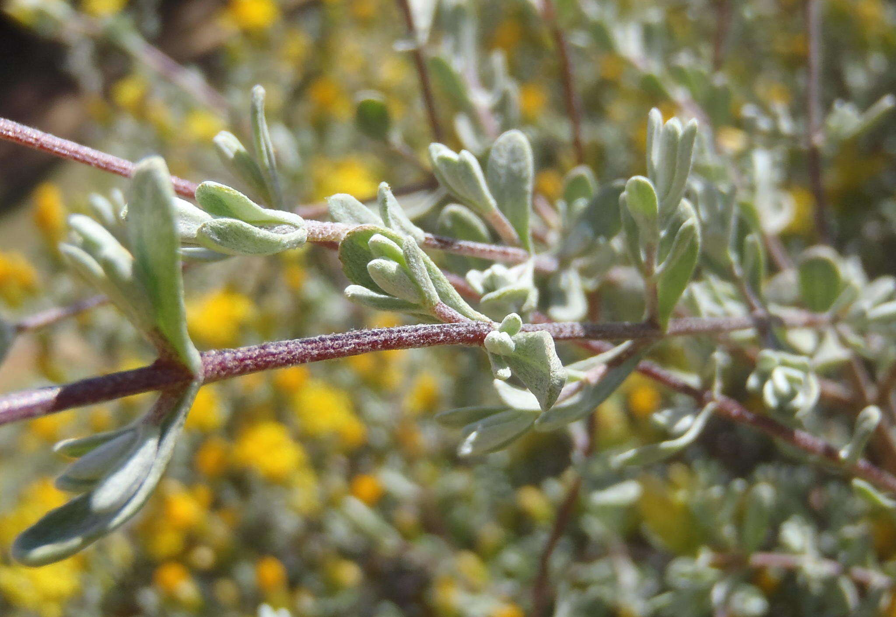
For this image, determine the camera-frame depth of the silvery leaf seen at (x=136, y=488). ~88mm
